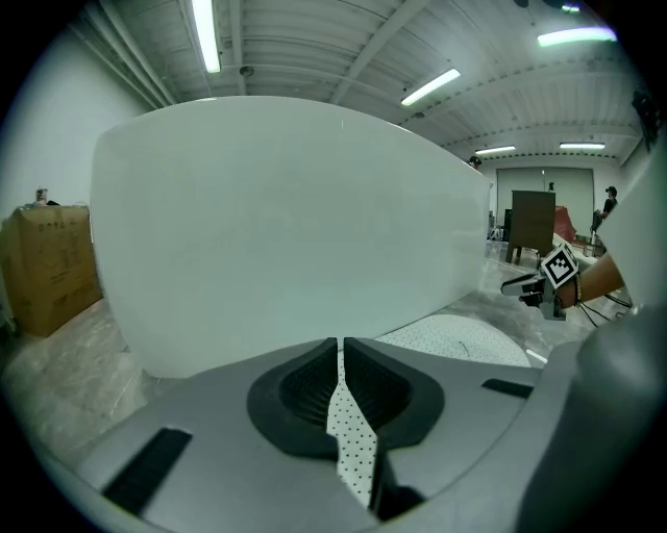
which one is more distant the surface at (307, 166) or the surface at (370, 212) the surface at (370, 212)
How far does the surface at (250, 173) lie from the point of view of this shot? 225 mm
Is the surface at (425, 145) nearer than 200 mm to the camera or not? nope
Give me the direct distance from the surface at (425, 145) to the surface at (250, 173). 447 mm
What's the distance from my viewpoint to the surface at (330, 224)? 307 mm
For this image, determine the depth of the surface at (203, 175). 194 mm
Tell me how far it is between the surface at (307, 166) and the surface at (205, 171). 180 mm
